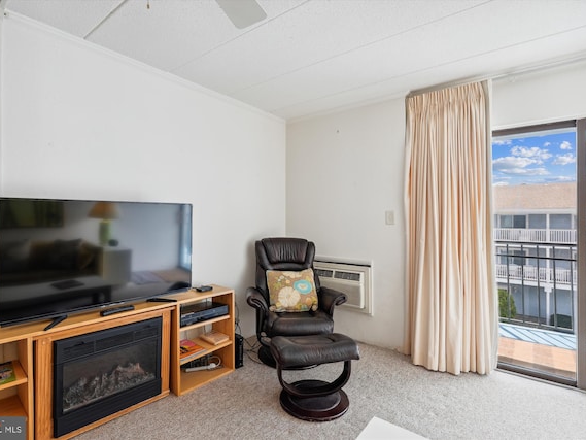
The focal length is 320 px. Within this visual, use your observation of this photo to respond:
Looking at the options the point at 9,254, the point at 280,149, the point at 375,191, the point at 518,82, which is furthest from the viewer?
the point at 280,149

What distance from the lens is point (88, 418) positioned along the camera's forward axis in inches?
74.6

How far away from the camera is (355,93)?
3119 mm

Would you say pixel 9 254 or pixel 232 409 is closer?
pixel 9 254

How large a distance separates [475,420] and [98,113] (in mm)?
3296

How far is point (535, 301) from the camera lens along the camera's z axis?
317cm

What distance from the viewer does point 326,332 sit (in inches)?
103

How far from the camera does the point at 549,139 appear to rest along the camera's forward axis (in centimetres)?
286

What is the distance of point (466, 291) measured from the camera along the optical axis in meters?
2.71

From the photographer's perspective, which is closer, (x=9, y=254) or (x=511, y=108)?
(x=9, y=254)

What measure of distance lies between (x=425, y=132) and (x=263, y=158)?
172 cm

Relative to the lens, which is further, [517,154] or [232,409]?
[517,154]

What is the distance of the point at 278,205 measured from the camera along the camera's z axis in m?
3.92

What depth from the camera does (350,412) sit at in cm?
214

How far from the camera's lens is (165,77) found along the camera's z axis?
2688 millimetres

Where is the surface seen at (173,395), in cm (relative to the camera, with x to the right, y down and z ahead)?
(-86, 126, 230)

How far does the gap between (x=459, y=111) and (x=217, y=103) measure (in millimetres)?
2197

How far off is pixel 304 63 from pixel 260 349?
251 cm

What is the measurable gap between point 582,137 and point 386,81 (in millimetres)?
1527

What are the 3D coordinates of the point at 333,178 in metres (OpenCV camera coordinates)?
(0.44, -0.46, 3.59)

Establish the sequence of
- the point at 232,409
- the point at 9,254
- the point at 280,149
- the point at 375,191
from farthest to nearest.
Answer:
the point at 280,149 → the point at 375,191 → the point at 232,409 → the point at 9,254

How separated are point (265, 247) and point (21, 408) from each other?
2095mm

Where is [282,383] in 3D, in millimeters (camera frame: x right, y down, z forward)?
(-70, 1100, 2169)
